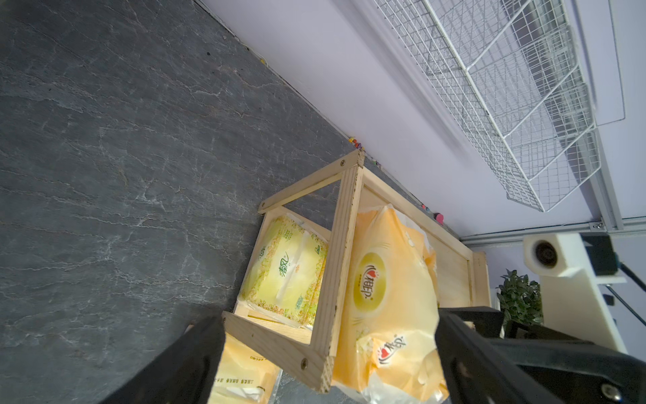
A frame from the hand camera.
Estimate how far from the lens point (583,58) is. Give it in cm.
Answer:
35.9cm.
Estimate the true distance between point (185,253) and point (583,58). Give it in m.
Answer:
0.663m.
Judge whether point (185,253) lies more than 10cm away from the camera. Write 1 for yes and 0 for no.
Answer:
1
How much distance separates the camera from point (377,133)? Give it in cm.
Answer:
57.3cm.
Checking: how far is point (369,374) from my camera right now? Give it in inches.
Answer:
5.7in.
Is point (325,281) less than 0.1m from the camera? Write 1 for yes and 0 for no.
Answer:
0
